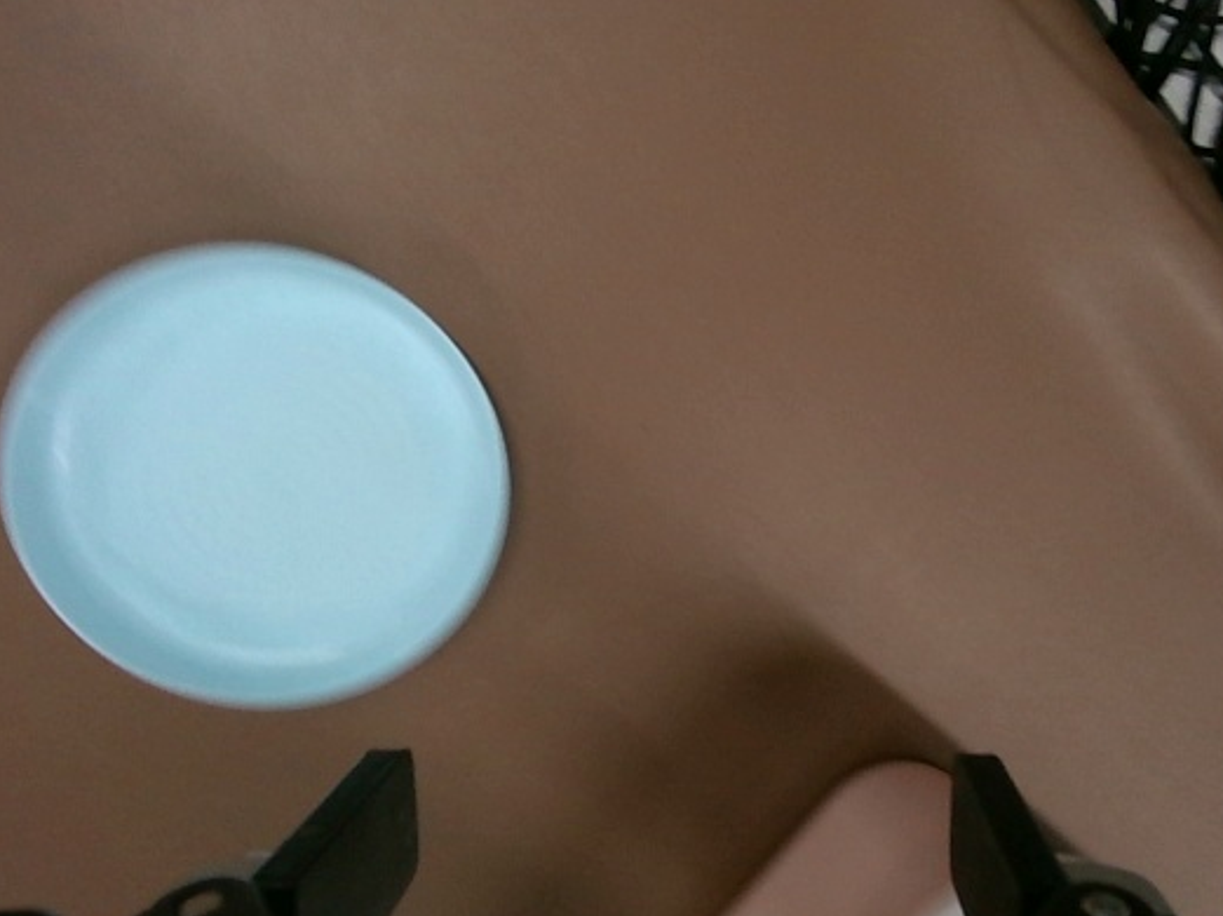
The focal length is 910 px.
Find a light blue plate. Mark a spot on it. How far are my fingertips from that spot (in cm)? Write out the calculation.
Where the fingertips would meet: at (682, 802), depth ≈ 16.4 cm
Light blue plate: at (254, 461), depth ≈ 37.5 cm
Forward = object depth - fingertip depth = 37.5 - 16.4 = 21.1 cm
Right of the fingertips ≈ -19.1 cm
Down from the fingertips ≈ -6.1 cm
Straight-line distance = √(forward² + right² + down²) = √(21.1² + (-19.1)² + (-6.1)²) = 29.1 cm
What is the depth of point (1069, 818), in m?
0.514
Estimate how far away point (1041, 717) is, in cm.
49.8
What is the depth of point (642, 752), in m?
0.443
